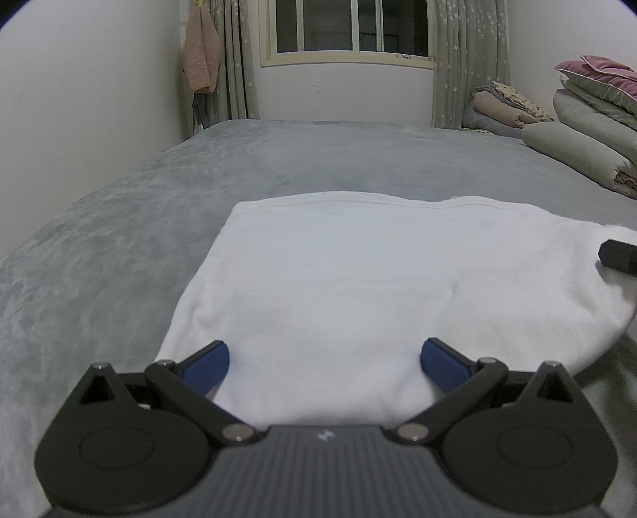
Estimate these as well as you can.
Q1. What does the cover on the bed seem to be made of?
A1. It seems to be made of a soft, plush fabric.

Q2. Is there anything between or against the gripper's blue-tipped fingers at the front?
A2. White cloth, apparently not gripped

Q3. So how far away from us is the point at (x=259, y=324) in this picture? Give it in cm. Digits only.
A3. 15.4

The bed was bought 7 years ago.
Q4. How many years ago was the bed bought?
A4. 7 years ago

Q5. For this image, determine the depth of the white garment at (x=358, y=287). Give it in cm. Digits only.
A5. 18.0

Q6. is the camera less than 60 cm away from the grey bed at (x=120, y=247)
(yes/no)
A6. Yes

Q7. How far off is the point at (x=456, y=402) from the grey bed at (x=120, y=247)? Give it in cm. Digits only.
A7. 32.1

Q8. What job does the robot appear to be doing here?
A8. It appears to be handling or folding a piece of white cloth on a bed.

